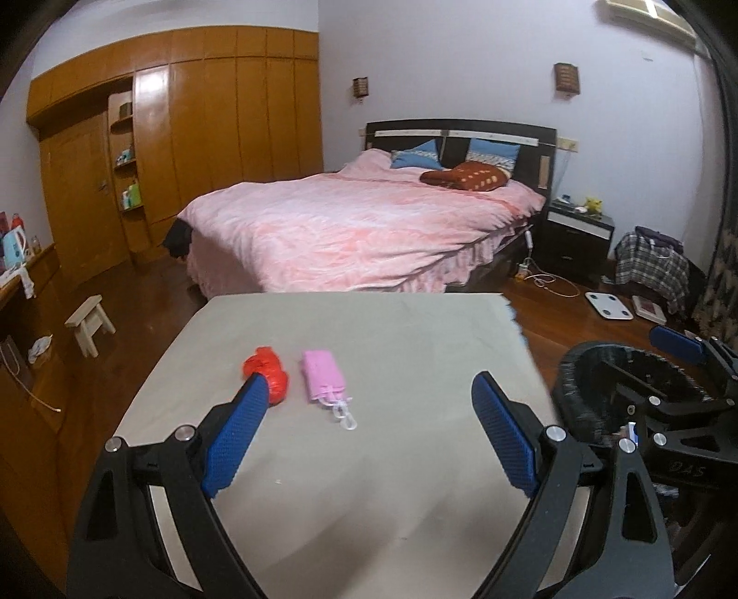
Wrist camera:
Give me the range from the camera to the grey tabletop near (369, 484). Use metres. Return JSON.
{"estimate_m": 0.228}
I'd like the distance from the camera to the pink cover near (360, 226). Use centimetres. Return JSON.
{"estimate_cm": 82.6}
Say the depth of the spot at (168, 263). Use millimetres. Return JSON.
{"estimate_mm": 2252}
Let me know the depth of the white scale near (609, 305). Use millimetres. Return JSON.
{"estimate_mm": 1317}
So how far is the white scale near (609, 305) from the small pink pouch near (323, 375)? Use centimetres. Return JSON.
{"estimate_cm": 184.6}
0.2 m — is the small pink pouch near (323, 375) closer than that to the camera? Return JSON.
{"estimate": false}
